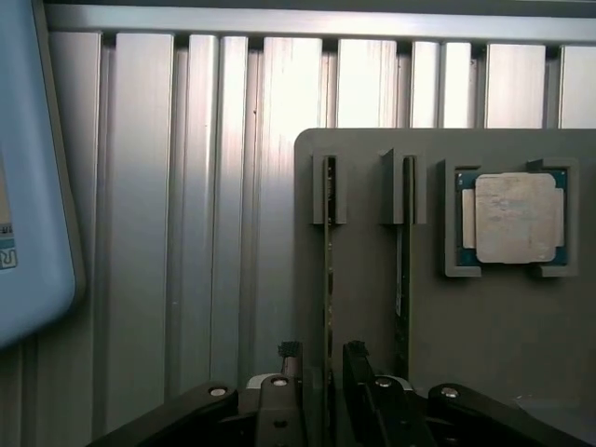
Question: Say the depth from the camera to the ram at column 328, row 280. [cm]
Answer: 16.9 cm

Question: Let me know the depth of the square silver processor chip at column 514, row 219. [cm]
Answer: 17.4 cm

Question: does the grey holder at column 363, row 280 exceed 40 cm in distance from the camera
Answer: No

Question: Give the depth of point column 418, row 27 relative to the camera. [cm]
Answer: 19.5 cm

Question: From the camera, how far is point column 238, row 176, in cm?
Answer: 19.6 cm

